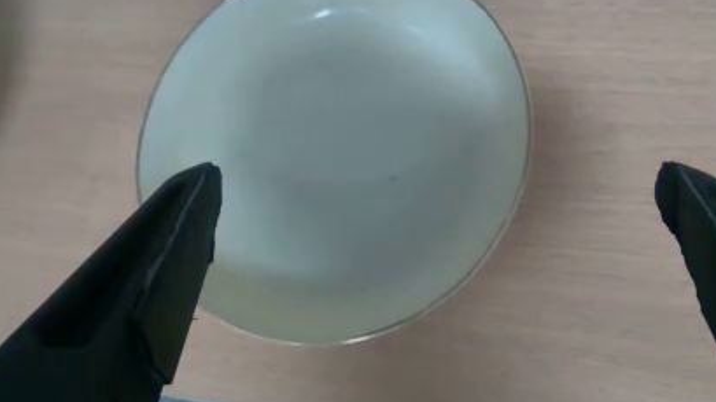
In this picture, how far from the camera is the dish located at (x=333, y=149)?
The camera is 23.7 centimetres from the dish located at (x=333, y=149).

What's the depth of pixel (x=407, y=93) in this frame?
23.6 centimetres or so.

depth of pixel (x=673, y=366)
The depth is 18.3 centimetres.

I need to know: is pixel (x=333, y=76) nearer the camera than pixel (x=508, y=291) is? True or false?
false

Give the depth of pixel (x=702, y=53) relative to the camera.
Its depth is about 21.1 centimetres.

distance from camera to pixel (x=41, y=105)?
I'd estimate 28.3 centimetres.

